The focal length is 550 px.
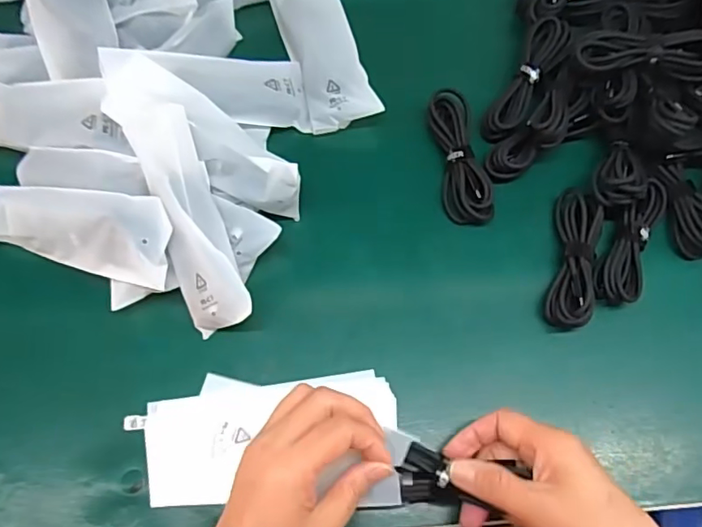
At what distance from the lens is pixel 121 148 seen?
43.0 cm

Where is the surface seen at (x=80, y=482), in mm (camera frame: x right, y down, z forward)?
(-182, 149, 365)

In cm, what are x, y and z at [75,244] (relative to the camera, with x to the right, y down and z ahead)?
(-19.6, -1.2, 40.5)

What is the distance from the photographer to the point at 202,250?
1.239ft

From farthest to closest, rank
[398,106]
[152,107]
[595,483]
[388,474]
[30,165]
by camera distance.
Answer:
1. [398,106]
2. [30,165]
3. [152,107]
4. [388,474]
5. [595,483]

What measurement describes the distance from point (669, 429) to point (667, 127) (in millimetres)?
216

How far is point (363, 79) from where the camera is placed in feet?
1.538

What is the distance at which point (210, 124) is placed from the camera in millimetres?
405

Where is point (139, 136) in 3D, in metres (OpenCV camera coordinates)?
(-0.144, -0.085, 0.393)

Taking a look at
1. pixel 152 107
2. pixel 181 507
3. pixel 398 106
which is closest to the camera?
pixel 181 507

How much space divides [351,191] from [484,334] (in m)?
0.162

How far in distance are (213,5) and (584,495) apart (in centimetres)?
47.8

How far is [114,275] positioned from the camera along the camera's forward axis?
402 millimetres

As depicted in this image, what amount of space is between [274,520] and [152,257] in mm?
198

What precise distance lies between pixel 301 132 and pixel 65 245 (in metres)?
0.204

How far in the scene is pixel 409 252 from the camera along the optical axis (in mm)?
444

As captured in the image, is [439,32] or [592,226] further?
[439,32]

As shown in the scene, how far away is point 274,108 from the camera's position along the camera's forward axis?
45.6 centimetres

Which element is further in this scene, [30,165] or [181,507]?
[30,165]

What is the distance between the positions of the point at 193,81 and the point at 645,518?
1.350ft

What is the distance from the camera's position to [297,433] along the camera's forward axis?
302mm

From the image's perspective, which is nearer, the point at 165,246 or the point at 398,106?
the point at 165,246

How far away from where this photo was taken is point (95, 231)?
392 millimetres
